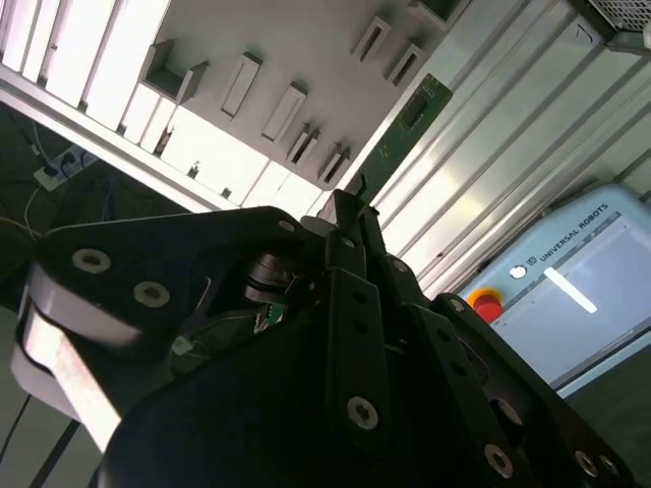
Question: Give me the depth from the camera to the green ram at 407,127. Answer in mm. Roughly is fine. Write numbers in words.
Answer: One hundred sixty millimetres.

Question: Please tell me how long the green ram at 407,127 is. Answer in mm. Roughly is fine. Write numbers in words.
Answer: Fifty-three millimetres.

